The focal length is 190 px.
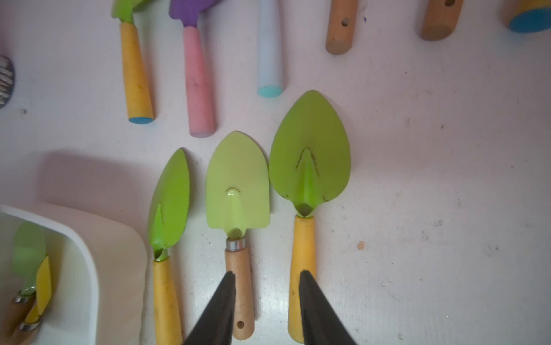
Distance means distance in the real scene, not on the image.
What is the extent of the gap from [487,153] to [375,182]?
85mm

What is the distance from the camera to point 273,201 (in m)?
0.201

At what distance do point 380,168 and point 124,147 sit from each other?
30.0cm

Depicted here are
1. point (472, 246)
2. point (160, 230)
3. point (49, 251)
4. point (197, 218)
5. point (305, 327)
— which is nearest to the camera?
point (305, 327)

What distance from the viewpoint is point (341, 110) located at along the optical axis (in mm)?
185

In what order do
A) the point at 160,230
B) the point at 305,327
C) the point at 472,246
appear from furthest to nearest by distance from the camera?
the point at 160,230, the point at 472,246, the point at 305,327

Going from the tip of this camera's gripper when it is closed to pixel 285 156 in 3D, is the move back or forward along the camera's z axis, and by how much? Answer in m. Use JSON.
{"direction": "forward", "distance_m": 0.083}

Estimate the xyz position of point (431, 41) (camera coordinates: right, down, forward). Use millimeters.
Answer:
(144, -106, 167)

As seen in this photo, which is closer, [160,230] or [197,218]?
[160,230]

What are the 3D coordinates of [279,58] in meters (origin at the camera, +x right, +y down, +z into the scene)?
(0.013, -0.102, 0.185)

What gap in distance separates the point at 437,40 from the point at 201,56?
0.218 meters

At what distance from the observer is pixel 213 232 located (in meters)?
0.218

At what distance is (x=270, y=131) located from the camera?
0.204m

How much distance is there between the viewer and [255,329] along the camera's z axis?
0.660ft

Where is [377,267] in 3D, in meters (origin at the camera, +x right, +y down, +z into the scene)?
(0.100, 0.080, 0.173)

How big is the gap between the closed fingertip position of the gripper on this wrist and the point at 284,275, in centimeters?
11.2

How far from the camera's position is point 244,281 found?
187 mm

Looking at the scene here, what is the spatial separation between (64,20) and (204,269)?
400 mm

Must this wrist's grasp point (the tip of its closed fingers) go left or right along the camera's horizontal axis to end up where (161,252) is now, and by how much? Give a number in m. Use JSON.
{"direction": "left", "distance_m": 0.110}

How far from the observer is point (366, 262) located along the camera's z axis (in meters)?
0.176

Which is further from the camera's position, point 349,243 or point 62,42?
point 62,42

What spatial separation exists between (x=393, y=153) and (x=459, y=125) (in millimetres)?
53

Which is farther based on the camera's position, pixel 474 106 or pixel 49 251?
pixel 49 251

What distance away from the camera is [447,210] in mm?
161

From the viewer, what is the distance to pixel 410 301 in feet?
0.546

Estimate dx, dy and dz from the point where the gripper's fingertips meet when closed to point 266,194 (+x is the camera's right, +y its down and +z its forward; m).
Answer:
(-0.001, -0.030, 0.099)

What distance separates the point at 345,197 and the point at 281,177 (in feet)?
0.209
